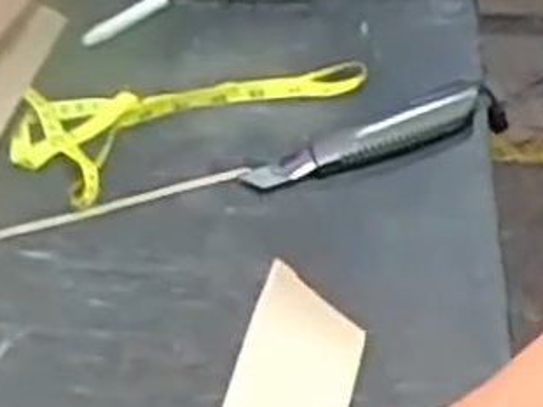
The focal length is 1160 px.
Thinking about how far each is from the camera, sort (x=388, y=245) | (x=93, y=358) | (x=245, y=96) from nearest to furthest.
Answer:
(x=93, y=358)
(x=388, y=245)
(x=245, y=96)

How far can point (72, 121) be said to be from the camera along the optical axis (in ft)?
2.554

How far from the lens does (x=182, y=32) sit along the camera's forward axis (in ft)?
2.846

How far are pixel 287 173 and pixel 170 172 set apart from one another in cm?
7.4

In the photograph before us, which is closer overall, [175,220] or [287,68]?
[175,220]

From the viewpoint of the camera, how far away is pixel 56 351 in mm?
611

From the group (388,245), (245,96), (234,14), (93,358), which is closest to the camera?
(93,358)

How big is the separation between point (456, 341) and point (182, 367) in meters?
0.144

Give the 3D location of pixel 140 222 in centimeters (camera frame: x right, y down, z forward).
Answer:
(-7.8, 1.2, 69.3)

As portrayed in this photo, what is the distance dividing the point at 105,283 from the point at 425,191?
204 millimetres

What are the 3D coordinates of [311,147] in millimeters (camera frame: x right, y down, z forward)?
(25, -35, 731)

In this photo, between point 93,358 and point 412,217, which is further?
point 412,217

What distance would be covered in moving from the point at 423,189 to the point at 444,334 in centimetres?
13.0

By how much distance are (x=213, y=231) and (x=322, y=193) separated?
7.3 cm

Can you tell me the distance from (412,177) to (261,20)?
0.729 ft

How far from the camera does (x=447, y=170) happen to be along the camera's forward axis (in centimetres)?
73.1

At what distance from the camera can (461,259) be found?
2.142ft

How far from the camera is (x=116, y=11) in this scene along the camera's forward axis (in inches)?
35.79

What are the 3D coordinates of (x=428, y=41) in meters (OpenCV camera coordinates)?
(0.116, -0.120, 0.862)

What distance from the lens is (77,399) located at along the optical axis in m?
0.583

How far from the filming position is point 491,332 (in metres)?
0.608

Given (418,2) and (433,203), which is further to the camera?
(418,2)

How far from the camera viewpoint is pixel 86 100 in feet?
2.573
